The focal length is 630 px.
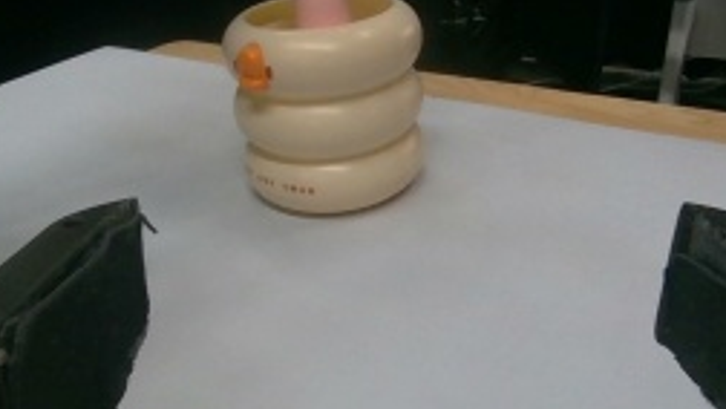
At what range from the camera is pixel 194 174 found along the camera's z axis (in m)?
0.391

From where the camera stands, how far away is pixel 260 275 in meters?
0.295

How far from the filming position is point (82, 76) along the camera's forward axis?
1.907ft

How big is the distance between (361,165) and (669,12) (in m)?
1.853

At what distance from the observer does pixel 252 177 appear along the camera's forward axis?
0.344 meters

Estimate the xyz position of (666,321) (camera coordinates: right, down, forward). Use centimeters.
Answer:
(4.3, 1.7, 9.1)

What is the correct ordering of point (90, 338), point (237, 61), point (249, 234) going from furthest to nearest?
1. point (249, 234)
2. point (237, 61)
3. point (90, 338)

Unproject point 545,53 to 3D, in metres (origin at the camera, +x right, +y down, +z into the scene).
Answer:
(0.569, -0.472, 1.975)

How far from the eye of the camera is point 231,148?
418 millimetres

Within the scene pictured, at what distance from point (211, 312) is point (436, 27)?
1.624m

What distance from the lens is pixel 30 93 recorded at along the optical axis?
556 millimetres

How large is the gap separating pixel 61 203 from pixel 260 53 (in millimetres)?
171

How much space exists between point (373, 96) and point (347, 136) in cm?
2.3

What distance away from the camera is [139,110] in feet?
1.624

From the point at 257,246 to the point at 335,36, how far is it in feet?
0.362

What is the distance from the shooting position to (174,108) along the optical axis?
493 millimetres

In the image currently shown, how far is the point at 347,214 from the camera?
0.335m

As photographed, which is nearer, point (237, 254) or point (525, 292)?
point (525, 292)

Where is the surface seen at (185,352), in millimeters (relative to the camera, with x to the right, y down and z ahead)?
(-72, 61, 253)

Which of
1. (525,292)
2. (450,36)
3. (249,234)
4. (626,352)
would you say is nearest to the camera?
(626,352)

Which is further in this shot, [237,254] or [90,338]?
[237,254]

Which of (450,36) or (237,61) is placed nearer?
(237,61)

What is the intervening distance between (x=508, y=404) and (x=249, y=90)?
0.180 meters
